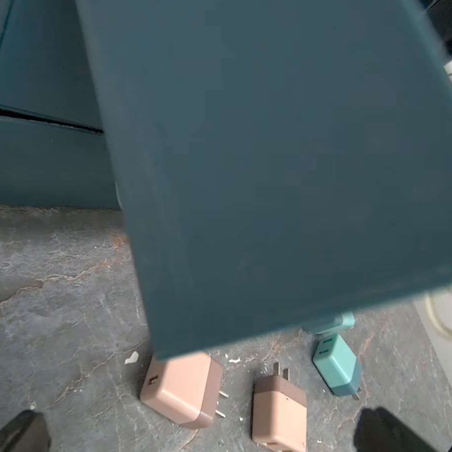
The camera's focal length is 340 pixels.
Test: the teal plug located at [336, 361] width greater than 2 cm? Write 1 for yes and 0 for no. 1
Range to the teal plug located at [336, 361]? 34.3 cm
